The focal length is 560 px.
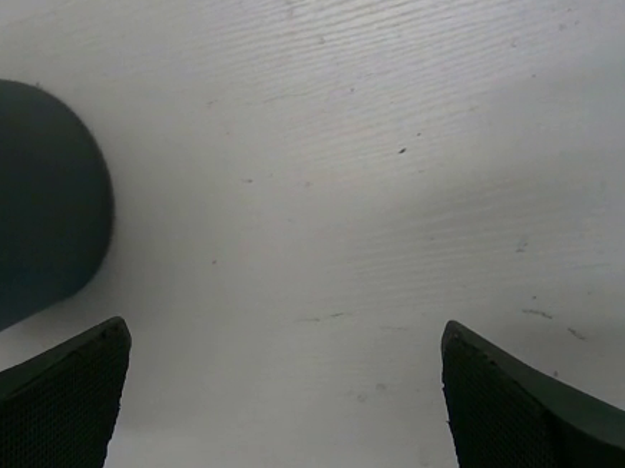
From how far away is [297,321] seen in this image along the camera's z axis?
0.352 meters

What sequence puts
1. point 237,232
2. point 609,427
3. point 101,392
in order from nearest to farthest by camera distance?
point 609,427
point 101,392
point 237,232

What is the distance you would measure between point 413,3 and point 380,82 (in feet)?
0.138

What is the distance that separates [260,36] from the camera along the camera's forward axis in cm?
32.7

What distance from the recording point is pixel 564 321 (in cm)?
30.2

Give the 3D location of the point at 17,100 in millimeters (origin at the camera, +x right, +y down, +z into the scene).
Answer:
(-175, -79, 336)

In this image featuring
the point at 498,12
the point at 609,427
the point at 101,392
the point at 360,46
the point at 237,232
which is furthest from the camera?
the point at 237,232

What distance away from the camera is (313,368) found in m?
0.355

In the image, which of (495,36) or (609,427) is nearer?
(609,427)

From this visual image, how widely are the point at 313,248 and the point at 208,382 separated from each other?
0.126 m

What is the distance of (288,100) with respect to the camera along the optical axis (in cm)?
32.9

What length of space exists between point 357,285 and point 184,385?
0.150 m

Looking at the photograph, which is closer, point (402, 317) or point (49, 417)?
point (49, 417)

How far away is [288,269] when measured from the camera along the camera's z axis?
1.141ft

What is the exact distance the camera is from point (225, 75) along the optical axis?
33.8 centimetres

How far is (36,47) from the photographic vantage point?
0.376 m

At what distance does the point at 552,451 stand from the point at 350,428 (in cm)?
29.2

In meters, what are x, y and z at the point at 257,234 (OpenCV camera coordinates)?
(-0.034, 0.000, 0.350)

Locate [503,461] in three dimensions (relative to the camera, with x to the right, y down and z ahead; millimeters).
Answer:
(34, 40, 97)

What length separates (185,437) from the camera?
15.63 inches

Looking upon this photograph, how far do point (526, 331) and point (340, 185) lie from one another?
5.23 inches

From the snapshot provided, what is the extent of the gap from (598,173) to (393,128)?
107 mm
